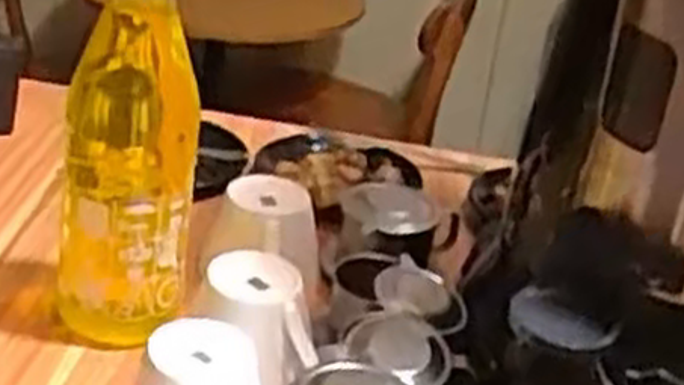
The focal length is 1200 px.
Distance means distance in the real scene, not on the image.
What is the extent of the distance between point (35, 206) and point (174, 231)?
0.190 m

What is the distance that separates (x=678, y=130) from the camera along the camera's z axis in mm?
582

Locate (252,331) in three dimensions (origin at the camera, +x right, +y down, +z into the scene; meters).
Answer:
(-0.054, 0.084, 0.734)

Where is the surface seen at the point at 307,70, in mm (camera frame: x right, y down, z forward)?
(-68, -239, 2347)

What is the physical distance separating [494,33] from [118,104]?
1.808 metres

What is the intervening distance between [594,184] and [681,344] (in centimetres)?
14.0

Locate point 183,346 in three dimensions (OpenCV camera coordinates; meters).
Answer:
(-0.089, 0.087, 0.676)

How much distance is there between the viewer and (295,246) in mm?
844

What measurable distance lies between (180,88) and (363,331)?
0.196m

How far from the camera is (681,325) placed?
0.705 m

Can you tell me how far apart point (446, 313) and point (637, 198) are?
20.8cm

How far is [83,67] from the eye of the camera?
0.739 metres

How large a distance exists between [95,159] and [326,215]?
228 mm

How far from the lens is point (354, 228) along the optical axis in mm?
854

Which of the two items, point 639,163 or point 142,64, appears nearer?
point 639,163

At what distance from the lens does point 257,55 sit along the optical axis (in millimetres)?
2251

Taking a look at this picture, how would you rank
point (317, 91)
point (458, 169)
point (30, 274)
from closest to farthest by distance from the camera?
point (30, 274) → point (458, 169) → point (317, 91)

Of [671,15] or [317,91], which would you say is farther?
[317,91]

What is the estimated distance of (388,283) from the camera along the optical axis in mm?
792

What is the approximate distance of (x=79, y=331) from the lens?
0.790 metres

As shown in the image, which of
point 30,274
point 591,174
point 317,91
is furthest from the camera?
point 317,91

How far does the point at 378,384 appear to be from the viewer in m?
0.689

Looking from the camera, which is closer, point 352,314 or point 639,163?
point 639,163
